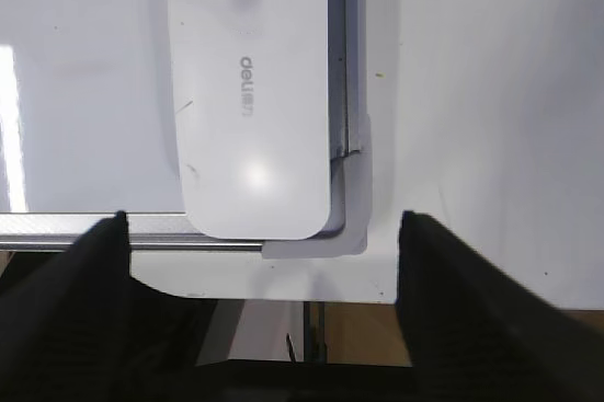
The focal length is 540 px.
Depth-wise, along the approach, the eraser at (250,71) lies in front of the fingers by 0.09 m.
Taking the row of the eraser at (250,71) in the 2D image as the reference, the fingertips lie below it.
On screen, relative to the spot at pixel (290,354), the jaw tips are higher.
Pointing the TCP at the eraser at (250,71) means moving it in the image up.
